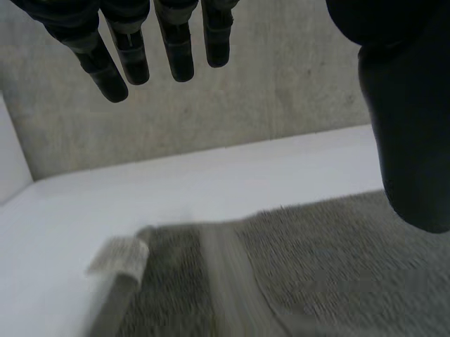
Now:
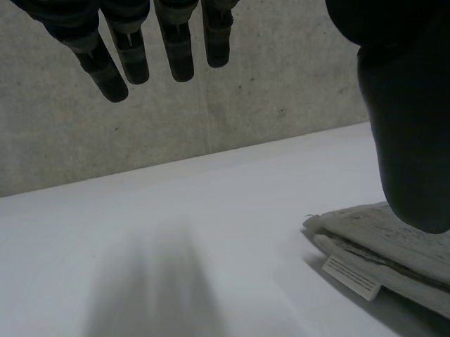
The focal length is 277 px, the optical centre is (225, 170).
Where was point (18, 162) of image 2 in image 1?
[96, 139]
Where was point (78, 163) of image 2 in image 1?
[148, 143]
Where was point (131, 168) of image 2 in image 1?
[196, 150]
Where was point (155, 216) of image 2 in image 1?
[236, 197]
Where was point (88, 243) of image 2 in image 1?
[177, 219]
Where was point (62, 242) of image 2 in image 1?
[152, 216]
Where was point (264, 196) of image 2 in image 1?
[346, 184]
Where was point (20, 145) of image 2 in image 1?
[99, 123]
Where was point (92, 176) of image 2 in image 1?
[160, 156]
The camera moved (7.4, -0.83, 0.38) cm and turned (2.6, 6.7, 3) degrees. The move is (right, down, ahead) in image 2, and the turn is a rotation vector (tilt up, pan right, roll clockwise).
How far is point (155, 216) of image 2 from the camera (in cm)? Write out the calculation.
In image 1: (236, 197)
Lens distortion: small
Corrected for the turn = (236, 197) rotated by (-2.6, -6.7, -3) degrees = (205, 210)
Shift in x = 205 - 155 = 50 px
Pixels from centre = 205 - 225 = -20 px
Depth = (focal length × move right - pixels from centre × move ahead) / shift = (277 × 7.4 - (-20) × 0.38) / 50 = (2049.8 - (-7.6)) / 50 = 2057.4 / 50 = 41.1 cm
